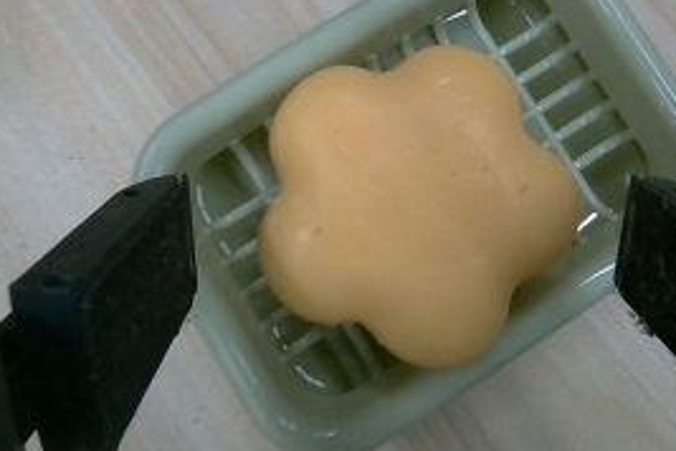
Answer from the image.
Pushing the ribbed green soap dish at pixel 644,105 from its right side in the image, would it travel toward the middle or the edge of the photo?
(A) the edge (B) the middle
B
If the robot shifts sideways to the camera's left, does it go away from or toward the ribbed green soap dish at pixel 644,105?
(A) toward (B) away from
B
